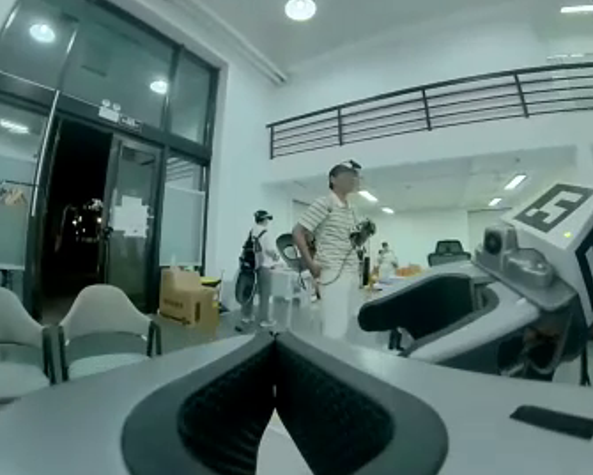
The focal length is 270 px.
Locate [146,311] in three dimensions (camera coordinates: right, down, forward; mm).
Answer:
(-2248, 1166, 3637)

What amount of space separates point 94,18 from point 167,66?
1450 mm

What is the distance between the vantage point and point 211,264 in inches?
177.06

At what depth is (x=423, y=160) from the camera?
4078 millimetres

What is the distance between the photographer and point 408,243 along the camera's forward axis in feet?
25.631

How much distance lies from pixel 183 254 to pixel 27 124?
2.945 m

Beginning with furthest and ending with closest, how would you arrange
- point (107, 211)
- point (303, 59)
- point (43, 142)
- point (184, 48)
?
point (303, 59) > point (184, 48) > point (107, 211) > point (43, 142)

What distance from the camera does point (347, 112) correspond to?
185.91 inches

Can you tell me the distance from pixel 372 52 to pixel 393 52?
45.2 cm

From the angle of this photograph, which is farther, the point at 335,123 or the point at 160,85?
the point at 335,123

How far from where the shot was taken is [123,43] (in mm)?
2920

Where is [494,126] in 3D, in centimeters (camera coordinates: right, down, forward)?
(317.3, -164.8, 350.8)

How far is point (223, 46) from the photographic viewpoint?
13.968ft

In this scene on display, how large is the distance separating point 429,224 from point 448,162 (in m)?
3.927

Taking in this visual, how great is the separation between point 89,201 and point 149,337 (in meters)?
2.585

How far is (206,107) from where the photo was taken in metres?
4.528

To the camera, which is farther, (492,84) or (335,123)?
(335,123)

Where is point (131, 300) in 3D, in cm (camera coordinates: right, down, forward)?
(-236.3, 96.9, 343.6)

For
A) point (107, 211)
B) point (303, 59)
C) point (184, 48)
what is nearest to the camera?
point (107, 211)

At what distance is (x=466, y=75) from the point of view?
3.677m

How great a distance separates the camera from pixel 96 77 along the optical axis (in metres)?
2.670

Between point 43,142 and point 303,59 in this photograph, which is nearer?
point 43,142

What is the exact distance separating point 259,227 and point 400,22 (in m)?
4.997
